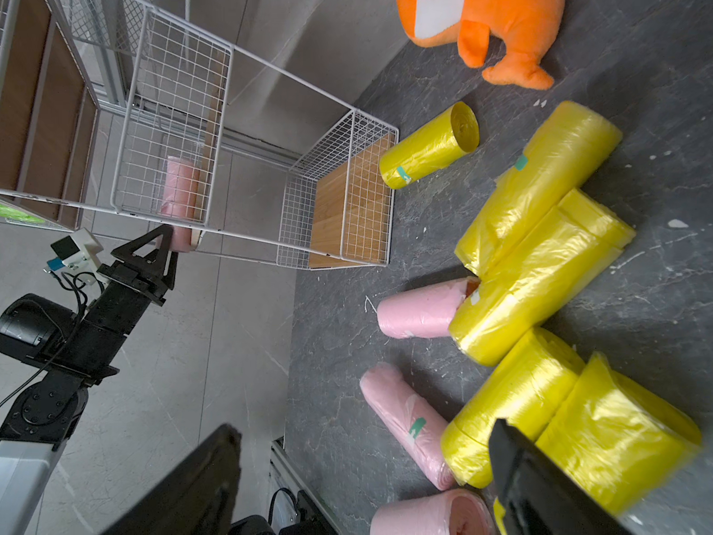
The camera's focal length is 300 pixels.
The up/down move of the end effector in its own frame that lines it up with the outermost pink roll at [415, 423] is 18.4 cm down.
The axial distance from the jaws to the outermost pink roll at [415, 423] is 14.7 cm.
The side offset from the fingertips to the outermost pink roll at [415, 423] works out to 4.3 cm right.
